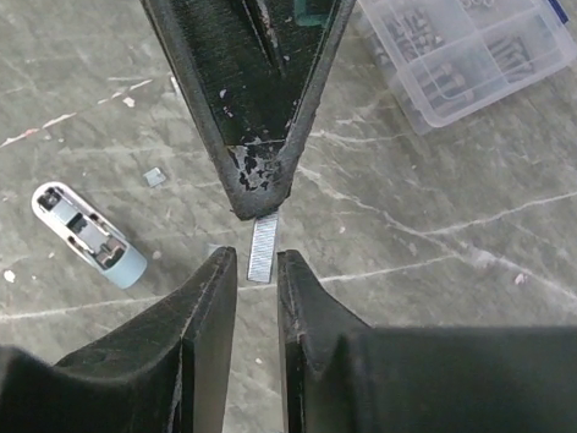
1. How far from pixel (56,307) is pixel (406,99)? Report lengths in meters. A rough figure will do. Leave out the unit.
0.29
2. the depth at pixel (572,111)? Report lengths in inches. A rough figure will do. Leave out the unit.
17
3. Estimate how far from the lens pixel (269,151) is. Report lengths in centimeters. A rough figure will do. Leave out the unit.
13
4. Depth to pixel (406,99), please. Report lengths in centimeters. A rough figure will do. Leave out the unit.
41
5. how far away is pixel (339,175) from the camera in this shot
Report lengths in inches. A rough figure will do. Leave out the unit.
15
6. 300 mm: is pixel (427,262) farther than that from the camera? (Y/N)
Y
